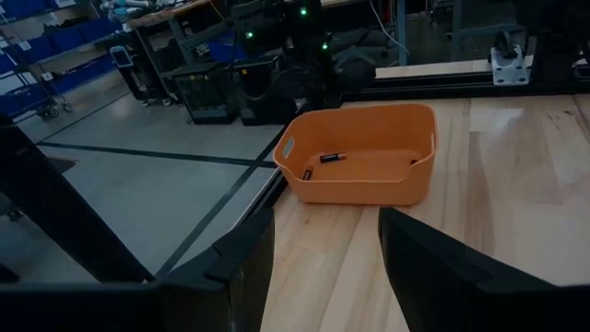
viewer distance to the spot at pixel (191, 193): 2.078 m
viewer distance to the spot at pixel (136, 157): 2.775 m
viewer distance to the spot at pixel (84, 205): 1.043 m
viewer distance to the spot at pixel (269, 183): 0.457 m
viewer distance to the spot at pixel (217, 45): 3.384 m
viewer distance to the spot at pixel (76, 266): 1.753 m
